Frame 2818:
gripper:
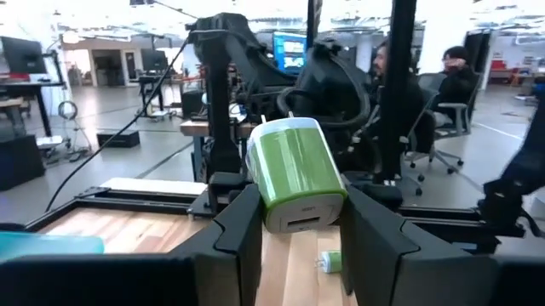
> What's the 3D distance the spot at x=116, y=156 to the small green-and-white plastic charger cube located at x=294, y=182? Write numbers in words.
four hundred eighteen centimetres
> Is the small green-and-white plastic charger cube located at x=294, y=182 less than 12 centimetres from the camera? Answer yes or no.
yes
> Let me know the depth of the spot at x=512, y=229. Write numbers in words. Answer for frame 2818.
fifty-six centimetres
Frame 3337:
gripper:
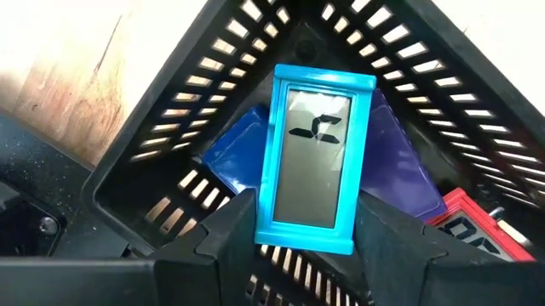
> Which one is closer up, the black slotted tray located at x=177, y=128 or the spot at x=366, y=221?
the spot at x=366, y=221
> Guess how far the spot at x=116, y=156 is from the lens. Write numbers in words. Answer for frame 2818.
three hundred sixty-nine centimetres
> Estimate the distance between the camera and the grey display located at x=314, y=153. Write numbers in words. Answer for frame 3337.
ten centimetres
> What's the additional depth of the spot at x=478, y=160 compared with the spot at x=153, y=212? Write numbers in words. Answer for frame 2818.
two hundred sixty-five centimetres
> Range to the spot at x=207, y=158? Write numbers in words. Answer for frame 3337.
twelve centimetres
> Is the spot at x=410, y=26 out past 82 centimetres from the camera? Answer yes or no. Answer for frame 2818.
no
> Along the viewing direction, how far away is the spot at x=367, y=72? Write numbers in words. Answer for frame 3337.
twelve centimetres
